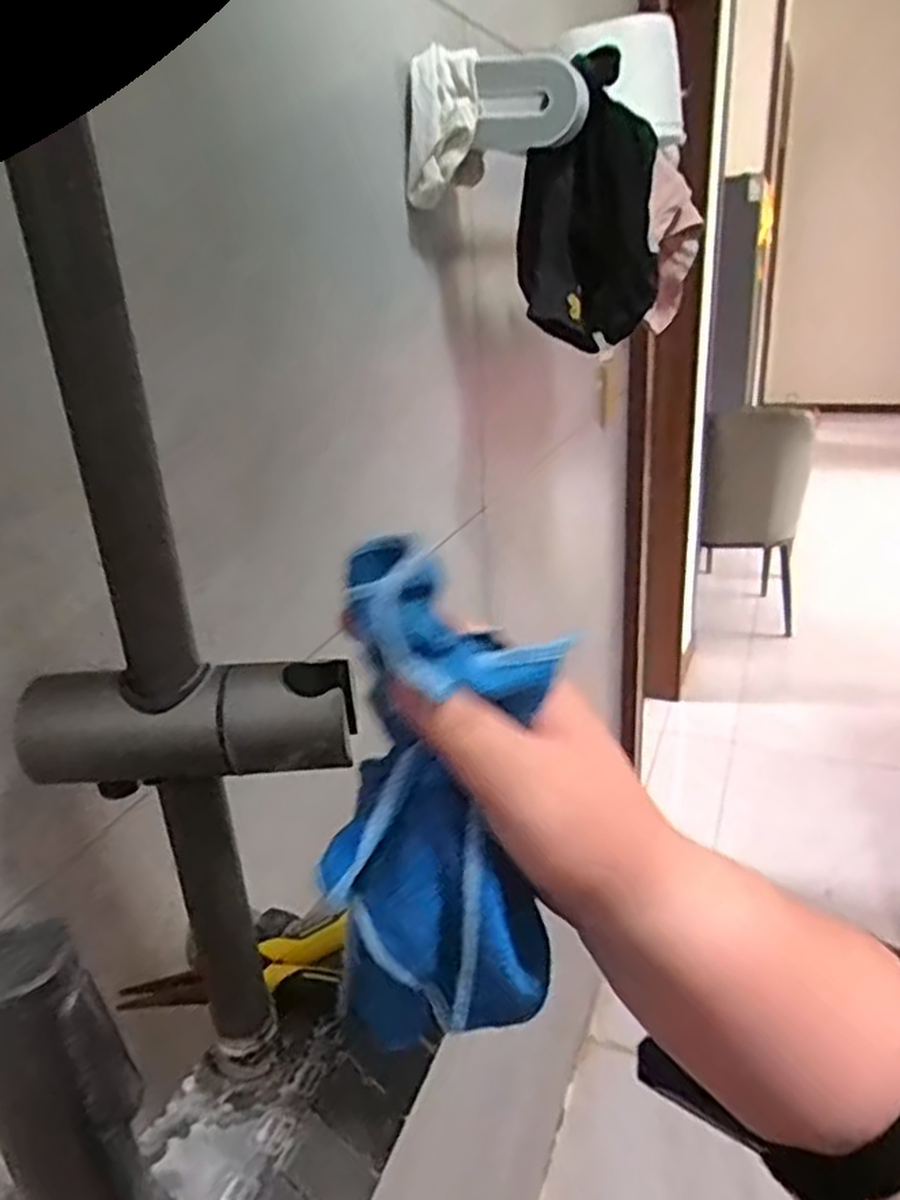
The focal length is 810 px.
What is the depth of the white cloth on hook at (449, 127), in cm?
54.4
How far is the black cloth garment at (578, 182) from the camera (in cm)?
57.3
